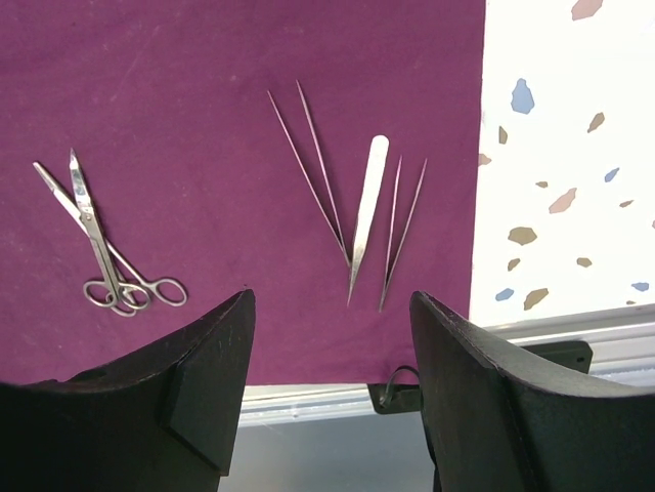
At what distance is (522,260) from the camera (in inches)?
11.84

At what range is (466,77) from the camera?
0.22 m

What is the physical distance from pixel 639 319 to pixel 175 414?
0.39 metres

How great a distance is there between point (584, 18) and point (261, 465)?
1.750 feet

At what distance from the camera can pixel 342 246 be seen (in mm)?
289

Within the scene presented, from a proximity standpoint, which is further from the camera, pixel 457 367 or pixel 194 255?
pixel 194 255

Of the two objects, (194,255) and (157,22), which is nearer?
(157,22)

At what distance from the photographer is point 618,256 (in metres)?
0.30

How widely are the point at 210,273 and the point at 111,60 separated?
0.508ft

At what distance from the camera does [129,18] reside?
0.682 ft

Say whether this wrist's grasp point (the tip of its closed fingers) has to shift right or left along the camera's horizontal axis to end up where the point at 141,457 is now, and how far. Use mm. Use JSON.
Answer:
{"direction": "left", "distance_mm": 30}

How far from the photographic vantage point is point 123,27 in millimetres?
210

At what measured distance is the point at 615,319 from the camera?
33.6cm

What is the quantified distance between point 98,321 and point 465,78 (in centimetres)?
34.3

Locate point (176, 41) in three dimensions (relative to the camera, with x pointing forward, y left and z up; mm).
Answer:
(214, 85, 113)

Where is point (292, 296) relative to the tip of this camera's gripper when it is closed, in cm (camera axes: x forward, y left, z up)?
(17.5, 3.3, -1.8)

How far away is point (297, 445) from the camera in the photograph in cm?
46.5

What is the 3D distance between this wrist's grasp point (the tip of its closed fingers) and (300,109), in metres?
0.13

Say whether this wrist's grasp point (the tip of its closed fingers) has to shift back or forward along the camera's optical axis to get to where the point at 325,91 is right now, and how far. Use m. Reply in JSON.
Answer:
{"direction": "forward", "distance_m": 0.079}

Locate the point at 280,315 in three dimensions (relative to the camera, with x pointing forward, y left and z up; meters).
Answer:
(0.337, 0.046, -0.052)

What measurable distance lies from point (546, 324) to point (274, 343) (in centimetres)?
23.6

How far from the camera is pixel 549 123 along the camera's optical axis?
0.782ft

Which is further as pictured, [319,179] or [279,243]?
[279,243]

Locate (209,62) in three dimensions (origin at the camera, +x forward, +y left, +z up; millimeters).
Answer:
(219, 69, 104)

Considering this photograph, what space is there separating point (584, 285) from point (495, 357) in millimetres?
281

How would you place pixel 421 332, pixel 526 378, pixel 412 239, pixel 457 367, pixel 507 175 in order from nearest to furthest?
pixel 526 378 < pixel 457 367 < pixel 421 332 < pixel 507 175 < pixel 412 239

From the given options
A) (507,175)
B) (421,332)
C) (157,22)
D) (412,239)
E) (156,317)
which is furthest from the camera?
(156,317)
